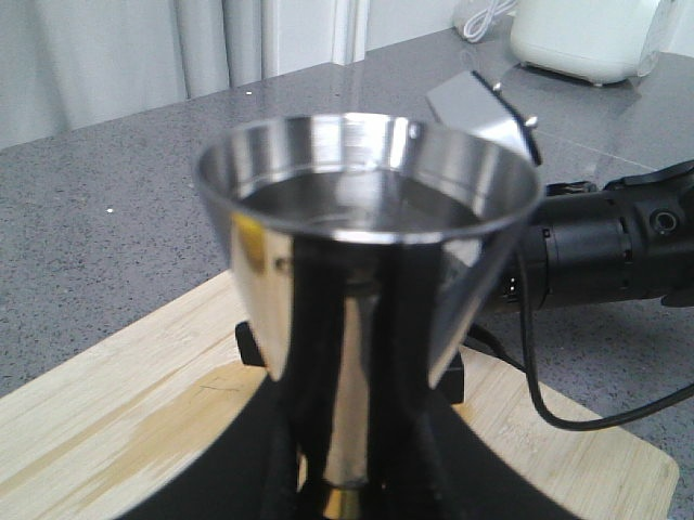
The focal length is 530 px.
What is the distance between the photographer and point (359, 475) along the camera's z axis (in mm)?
83

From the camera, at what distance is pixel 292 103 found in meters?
0.672

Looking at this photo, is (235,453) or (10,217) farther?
(10,217)

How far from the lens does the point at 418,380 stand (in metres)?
0.075

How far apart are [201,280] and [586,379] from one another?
264 mm

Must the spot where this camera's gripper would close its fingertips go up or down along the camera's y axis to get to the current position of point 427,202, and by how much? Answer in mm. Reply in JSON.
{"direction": "up", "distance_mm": 41}

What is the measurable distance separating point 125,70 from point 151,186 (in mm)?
185

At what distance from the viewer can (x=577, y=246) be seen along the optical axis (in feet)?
0.824

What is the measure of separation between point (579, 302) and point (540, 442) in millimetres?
74

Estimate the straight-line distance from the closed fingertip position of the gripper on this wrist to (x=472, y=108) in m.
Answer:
0.138

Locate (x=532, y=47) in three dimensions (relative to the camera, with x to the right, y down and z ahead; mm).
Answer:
(279, -288, 812)

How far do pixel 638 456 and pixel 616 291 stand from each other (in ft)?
0.284

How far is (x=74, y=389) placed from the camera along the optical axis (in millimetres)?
280

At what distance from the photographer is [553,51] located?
2.609 feet

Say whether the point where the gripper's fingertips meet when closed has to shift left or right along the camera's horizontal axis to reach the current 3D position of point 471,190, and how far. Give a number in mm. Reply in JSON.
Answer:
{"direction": "right", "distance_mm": 25}

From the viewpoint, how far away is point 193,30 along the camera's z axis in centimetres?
62.9

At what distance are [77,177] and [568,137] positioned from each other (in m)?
0.538

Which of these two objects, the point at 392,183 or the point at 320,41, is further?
the point at 320,41

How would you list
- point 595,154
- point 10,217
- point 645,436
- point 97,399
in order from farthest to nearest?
1. point 595,154
2. point 10,217
3. point 645,436
4. point 97,399

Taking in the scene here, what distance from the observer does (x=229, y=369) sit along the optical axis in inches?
11.75

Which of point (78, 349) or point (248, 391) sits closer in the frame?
point (248, 391)

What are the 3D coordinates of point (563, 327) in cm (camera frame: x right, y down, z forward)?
(14.8, 6.2, 37.1)

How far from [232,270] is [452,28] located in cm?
105.2

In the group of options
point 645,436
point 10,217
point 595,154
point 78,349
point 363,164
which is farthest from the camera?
point 595,154

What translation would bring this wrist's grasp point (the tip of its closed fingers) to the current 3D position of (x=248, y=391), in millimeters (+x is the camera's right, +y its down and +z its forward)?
(-53, 49, 171)

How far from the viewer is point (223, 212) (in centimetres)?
6.7

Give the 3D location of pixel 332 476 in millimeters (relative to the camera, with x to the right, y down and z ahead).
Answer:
(-2, 34, 76)
